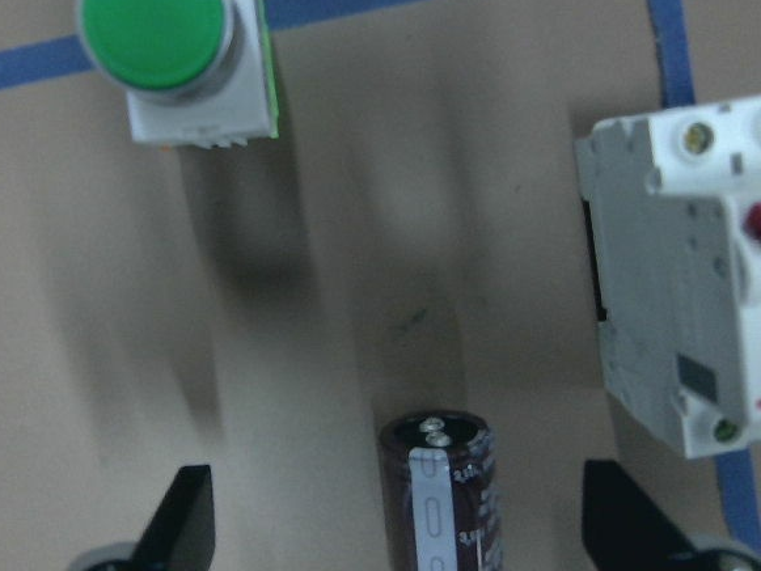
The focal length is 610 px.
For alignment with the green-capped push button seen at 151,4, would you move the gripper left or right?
left
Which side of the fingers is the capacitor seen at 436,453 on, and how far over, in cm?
right by 1.1
